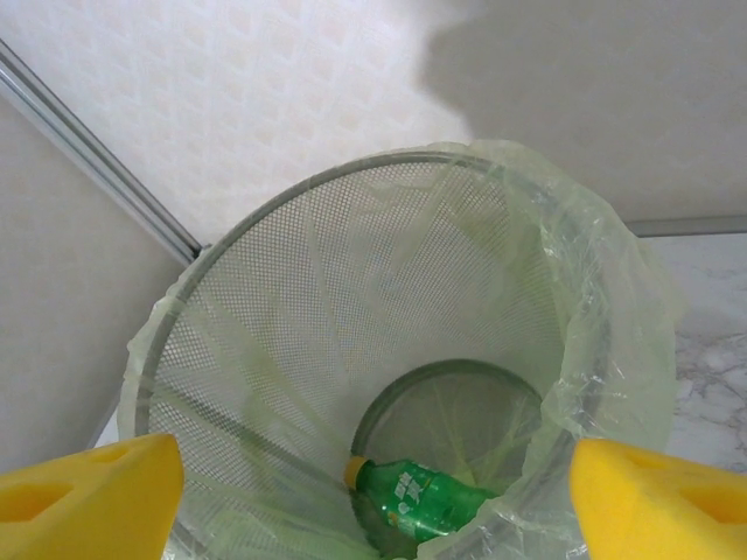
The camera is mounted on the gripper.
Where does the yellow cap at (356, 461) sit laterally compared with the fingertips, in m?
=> left: 0.020
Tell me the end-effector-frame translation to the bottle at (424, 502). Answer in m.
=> right: 0.040, then down: 0.257, then forward: 0.205
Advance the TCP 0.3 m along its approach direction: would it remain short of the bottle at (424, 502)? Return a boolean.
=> False
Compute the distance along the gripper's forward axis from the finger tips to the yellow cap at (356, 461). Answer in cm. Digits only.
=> 27.2
